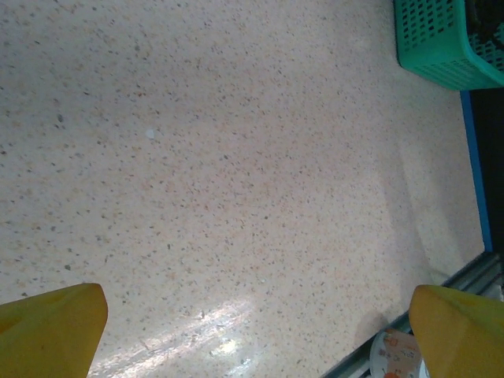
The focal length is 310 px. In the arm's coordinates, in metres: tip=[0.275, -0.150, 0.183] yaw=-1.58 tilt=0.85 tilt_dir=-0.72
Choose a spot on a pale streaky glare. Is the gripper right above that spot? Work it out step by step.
Pale streaky glare: at (213, 331)
Where the gripper would land: (122, 257)
Offset right in the image ≈ 0.080 m
Offset up in the image ≈ -0.068 m
Image right, in the arm's axes = (cos(yaw), sin(yaw)) = (cos(-1.58), sin(-1.58)) = (-0.009, -1.000)
Image up, in the arm's axes = (-sin(yaw), cos(yaw)) = (1.000, -0.009)
Move = offset right × image right + offset up × image up = 0.080 × (-0.009, -1.000) + (-0.068) × (1.000, -0.009) = (-0.069, -0.079) m
New position = tip + move = (0.275, -0.150) + (-0.069, -0.079) = (0.206, -0.229) m
Distance to move = √((-0.069)² + (-0.079)²) = 0.105 m
Lined up (within 0.02 m)? 0.105 ≥ 0.02, so no
